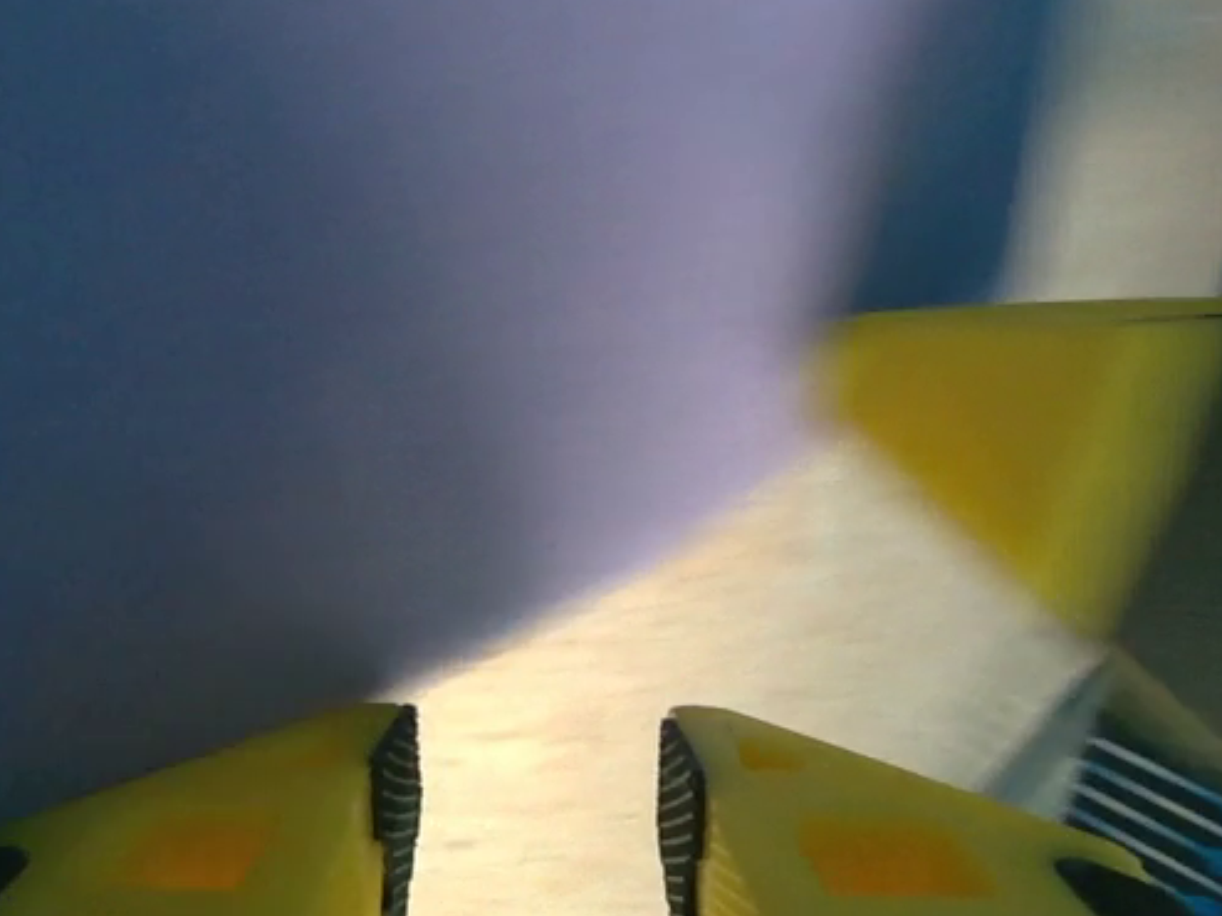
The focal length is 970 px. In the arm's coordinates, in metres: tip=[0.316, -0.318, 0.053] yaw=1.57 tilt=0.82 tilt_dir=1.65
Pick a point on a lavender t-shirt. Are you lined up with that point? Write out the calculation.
Lavender t-shirt: pixel (293, 229)
Spot straight below the gripper: (328, 608)
Gap right in the picture ≈ 0.001 m
Gap up in the picture ≈ 0.046 m
Picture right, in the arm's axes = (cos(yaw), sin(yaw)) = (cos(1.57), sin(1.57)) = (0.001, 1.000)
Picture up, in the arm's axes = (-sin(yaw), cos(yaw)) = (-1.000, 0.001)
Move = gap right × picture right + gap up × picture up = 0.001 × (0.001, 1.000) + 0.046 × (-1.000, 0.001) = (-0.046, 0.001) m
New position = tip + move = (0.316, -0.318) + (-0.046, 0.001) = (0.270, -0.317) m
Distance to move = √((-0.046)² + 0.001²) = 0.046 m
Lined up (within 0.02 m)? 0.046 ≥ 0.02, so no
